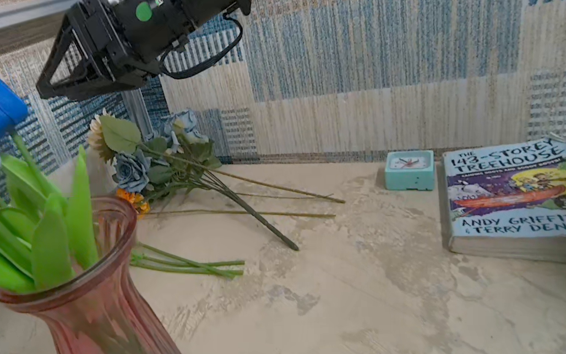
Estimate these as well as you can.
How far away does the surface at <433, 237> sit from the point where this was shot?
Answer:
514 mm.
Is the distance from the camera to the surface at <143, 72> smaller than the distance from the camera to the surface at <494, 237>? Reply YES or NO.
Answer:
YES.
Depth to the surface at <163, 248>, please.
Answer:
558 mm.
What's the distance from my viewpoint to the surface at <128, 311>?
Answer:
229 mm.
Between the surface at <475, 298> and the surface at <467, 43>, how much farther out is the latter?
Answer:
201 mm.
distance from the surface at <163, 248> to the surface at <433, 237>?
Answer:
364 mm.
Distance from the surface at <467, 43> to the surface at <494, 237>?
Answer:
296 mm.
